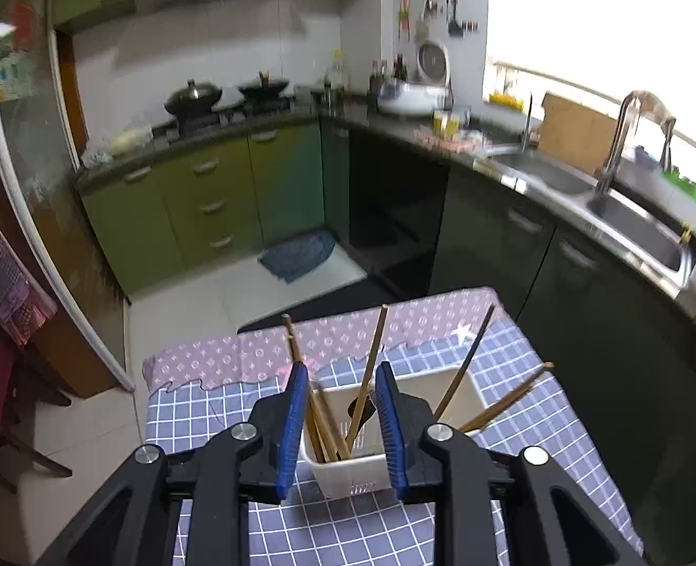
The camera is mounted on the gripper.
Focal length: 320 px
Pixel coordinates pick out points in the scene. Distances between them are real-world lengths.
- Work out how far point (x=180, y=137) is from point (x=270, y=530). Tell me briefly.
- Close to 62.5 inches.
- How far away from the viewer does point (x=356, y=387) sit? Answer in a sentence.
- That's 9.5 inches.
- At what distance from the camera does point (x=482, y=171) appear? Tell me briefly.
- Roughly 32.6 inches.
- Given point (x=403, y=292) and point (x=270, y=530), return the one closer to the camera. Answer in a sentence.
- That would be point (x=270, y=530).
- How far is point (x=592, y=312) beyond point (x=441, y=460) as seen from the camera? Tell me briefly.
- 22.6 inches.
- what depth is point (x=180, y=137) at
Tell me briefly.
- 50.4 inches, roughly.
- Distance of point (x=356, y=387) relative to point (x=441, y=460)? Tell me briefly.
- Close to 6.9 inches.
